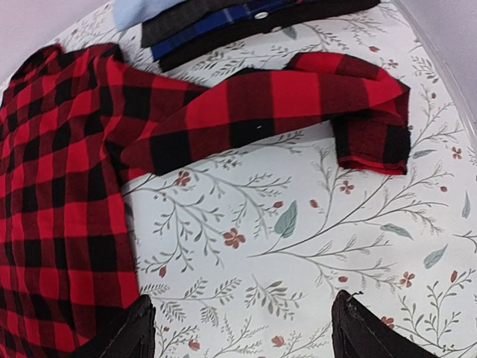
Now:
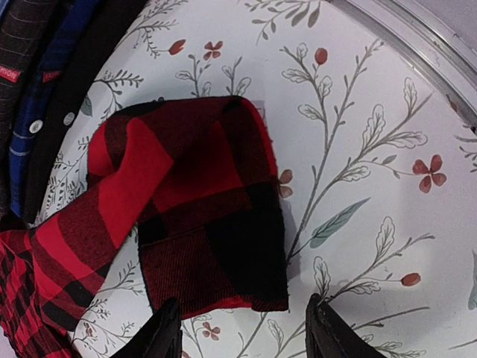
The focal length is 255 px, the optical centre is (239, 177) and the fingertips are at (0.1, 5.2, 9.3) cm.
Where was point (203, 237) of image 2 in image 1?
[385, 128]
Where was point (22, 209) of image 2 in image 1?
[170, 55]
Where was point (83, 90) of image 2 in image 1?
[296, 22]
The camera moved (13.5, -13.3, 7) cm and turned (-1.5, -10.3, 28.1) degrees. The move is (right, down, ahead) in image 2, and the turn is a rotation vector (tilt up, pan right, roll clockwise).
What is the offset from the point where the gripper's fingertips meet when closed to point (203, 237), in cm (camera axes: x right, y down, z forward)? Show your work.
In image 1: (385, 128)
Lens distortion: too large to triangulate
Depth by eye ≈ 10.0 cm
Right of the camera = (x - centre x) * depth / focal length = (203 - 239) * 10.0 / 255 = -1.4 cm
Down from the camera = (y - centre y) * depth / focal length = (237 - 177) * 10.0 / 255 = 2.4 cm
Offset = (right, down, depth) - fingertips = (-1.4, 2.4, 10.0) - (0.1, 5.2, 9.3) = (-1.5, -2.8, 0.7) cm
Between the fingers? no
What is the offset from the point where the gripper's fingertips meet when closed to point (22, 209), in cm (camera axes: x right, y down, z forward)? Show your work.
In image 1: (170, 55)
Lens distortion: too large to triangulate
Depth by eye ≈ 19.7 cm
Right of the camera ≈ -22.7 cm
Down from the camera ≈ 3.3 cm
Offset = (right, down, depth) - fingertips = (-22.7, 3.3, 19.7) - (0.1, 5.2, 9.3) = (-22.8, -1.9, 10.4) cm
Between the fingers? no
